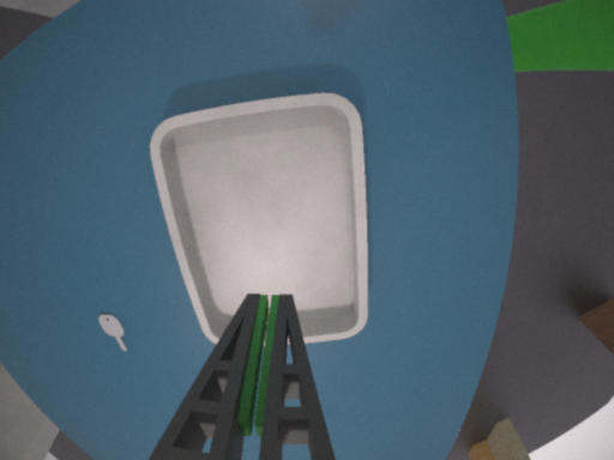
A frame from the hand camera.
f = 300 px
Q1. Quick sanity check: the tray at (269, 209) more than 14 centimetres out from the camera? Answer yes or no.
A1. yes

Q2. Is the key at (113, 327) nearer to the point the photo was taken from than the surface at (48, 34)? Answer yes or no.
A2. no

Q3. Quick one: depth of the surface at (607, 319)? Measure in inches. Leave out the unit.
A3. 51.0

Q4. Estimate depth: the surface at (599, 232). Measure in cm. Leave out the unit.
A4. 118.3

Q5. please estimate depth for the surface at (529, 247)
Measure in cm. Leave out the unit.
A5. 118.5

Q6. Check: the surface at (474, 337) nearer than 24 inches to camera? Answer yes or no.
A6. yes

